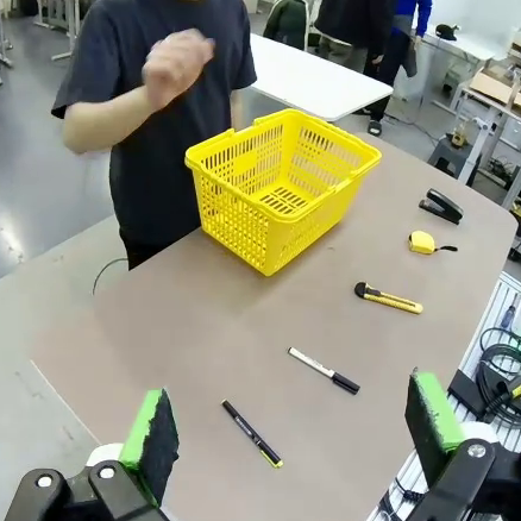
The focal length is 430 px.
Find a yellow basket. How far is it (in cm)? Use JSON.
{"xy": [277, 181], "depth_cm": 104.6}
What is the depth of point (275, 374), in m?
0.70
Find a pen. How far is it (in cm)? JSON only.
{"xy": [267, 451], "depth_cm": 59.3}
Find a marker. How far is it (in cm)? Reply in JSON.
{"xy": [340, 380], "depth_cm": 69.6}
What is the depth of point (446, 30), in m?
3.43
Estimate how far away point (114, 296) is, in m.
0.76
